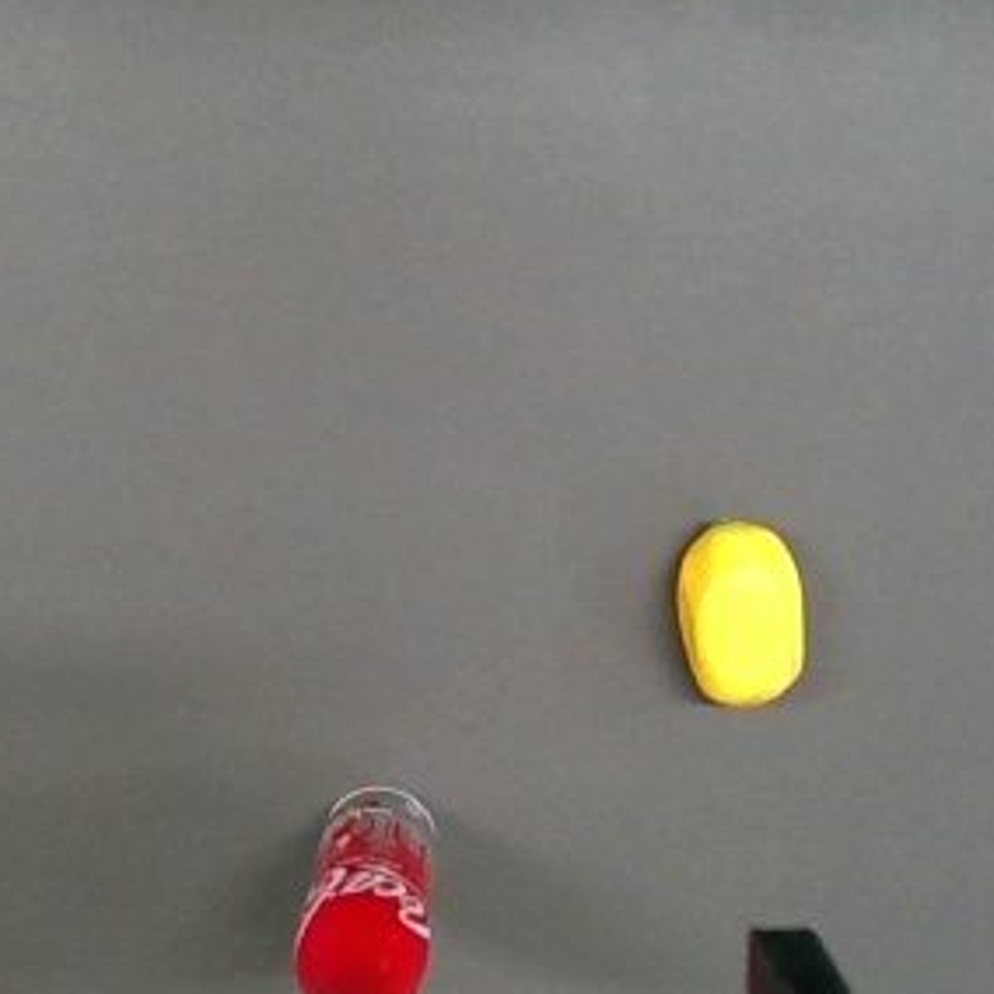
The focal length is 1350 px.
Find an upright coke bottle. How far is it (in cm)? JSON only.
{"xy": [365, 946], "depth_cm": 50.6}
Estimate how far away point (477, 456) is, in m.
0.600
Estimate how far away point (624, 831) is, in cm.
62.8
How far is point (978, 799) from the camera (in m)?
0.623
